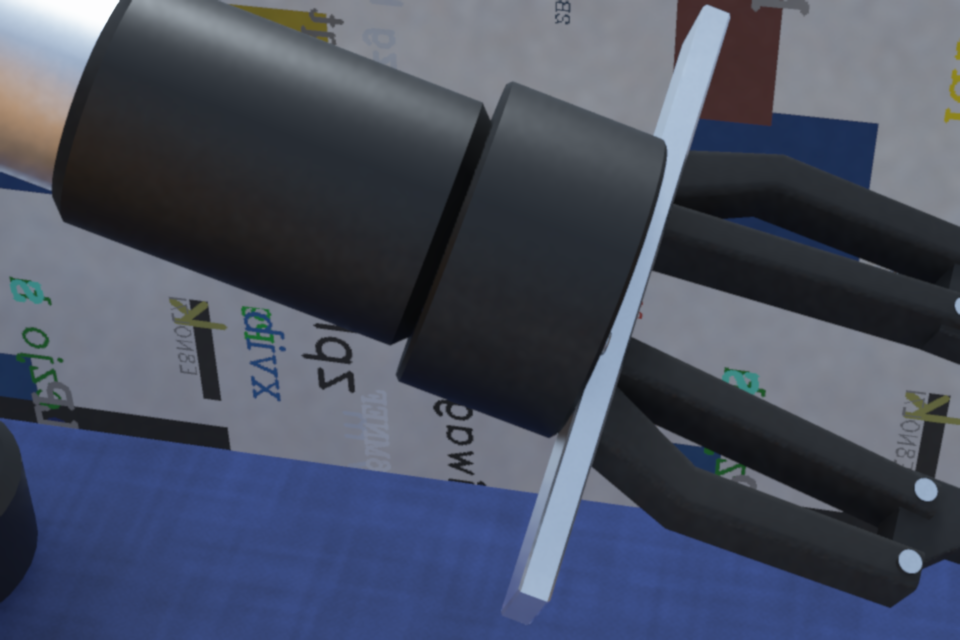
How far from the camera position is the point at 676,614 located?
1.712 feet

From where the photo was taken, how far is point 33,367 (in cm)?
89.7

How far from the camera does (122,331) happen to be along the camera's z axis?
0.870m

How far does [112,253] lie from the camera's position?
0.840 metres

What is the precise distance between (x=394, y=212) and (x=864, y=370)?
0.480 meters

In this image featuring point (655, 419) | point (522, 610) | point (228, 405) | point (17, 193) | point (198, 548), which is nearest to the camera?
point (522, 610)

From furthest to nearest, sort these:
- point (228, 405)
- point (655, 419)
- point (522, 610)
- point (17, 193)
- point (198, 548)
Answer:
1. point (228, 405)
2. point (17, 193)
3. point (198, 548)
4. point (655, 419)
5. point (522, 610)

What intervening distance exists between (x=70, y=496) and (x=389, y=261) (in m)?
0.240

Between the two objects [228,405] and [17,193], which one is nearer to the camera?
[17,193]

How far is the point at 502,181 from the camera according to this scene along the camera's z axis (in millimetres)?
345

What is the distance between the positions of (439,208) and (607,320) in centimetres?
3.7

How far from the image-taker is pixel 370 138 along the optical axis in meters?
0.350

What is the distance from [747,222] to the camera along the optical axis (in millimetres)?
759

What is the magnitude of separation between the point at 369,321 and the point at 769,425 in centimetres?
7.7

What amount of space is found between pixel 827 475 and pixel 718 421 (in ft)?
0.076

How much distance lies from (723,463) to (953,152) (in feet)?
0.626

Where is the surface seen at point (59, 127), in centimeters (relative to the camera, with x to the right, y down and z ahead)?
(-7.7, -3.5, 35.3)

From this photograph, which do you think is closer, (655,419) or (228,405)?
(655,419)

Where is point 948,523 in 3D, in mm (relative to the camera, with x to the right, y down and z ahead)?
(88, 38, 364)

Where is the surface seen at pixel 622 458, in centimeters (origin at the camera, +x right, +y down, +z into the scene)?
(2.6, 2.6, 35.6)

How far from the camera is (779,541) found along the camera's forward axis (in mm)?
355

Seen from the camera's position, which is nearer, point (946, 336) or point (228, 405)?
point (946, 336)

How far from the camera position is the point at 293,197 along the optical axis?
0.348 metres
